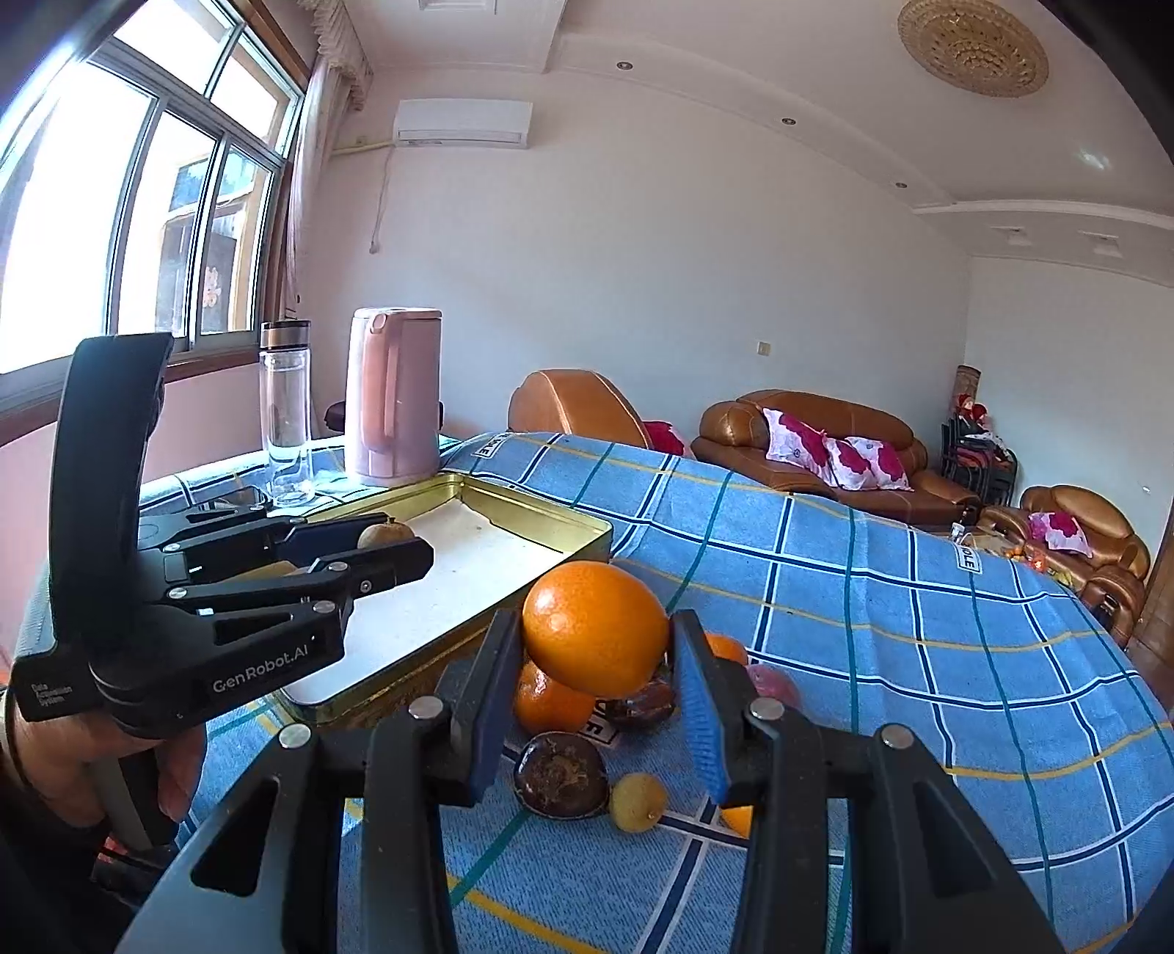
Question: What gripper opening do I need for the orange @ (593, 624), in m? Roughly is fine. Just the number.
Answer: 0.04

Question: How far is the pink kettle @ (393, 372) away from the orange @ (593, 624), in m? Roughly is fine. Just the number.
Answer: 0.49

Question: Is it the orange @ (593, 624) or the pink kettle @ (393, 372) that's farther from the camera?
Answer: pink kettle

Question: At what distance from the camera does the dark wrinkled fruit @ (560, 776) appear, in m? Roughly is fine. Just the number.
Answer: 0.17

